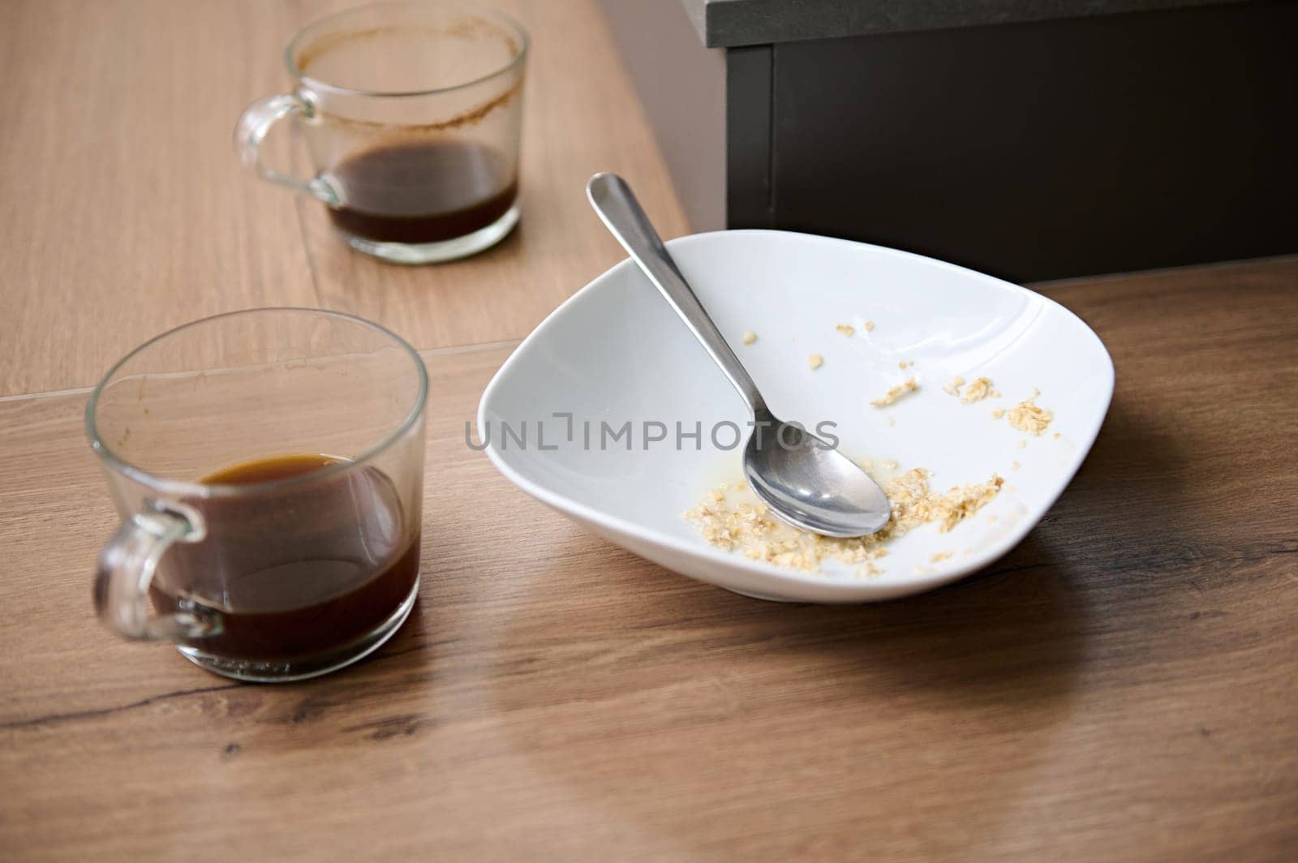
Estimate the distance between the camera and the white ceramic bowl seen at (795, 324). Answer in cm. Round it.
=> 62 centimeters.
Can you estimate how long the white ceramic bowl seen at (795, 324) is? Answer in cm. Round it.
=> 20 centimeters.
